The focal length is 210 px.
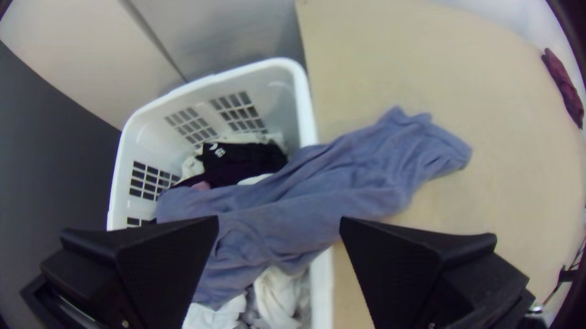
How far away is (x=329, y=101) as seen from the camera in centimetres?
27.6

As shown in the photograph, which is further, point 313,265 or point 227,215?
point 227,215

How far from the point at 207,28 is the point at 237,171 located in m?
0.40

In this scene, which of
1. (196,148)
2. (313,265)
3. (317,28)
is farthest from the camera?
(196,148)

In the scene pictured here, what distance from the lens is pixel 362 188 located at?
7.66 inches

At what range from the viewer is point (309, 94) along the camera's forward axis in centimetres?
27.9

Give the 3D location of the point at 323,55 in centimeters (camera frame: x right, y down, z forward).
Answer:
(7.4, -18.7, 30.6)

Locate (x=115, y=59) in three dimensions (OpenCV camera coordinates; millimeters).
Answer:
(-535, -361, 467)

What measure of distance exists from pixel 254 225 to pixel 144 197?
33.3 centimetres

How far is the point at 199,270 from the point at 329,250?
0.522 ft

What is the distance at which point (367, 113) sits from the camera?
0.26 metres

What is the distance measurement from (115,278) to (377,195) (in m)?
0.21

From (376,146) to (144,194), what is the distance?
46.8cm

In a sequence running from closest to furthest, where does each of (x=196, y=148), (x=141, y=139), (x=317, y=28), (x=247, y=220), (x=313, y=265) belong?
1. (x=313, y=265)
2. (x=247, y=220)
3. (x=317, y=28)
4. (x=141, y=139)
5. (x=196, y=148)

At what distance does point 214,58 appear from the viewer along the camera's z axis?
0.56 meters

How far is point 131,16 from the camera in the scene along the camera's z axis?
1.128 feet

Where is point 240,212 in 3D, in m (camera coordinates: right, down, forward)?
(-0.045, 0.053, 0.244)

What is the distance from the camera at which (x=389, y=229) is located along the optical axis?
0.224 feet

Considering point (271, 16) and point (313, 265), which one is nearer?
point (313, 265)

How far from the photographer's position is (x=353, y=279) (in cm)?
20.2

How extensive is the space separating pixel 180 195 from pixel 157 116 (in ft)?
0.60

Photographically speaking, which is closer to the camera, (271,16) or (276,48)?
(271,16)

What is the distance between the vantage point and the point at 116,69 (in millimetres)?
512
